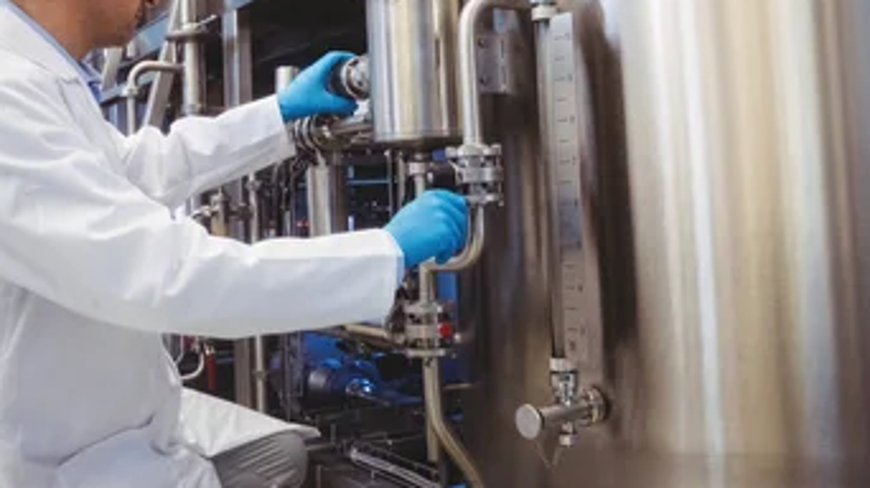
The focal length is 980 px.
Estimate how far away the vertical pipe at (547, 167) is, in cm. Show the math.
Edge pixels: (543, 21), (556, 357)
Real span ≈ 38.1 cm
Apparent span = √((556 - 543)² + (357 - 21)²) = 336 px
Distance = focal length · real span / apparent span = 980 · 38.1 / 336 = 111.1 cm
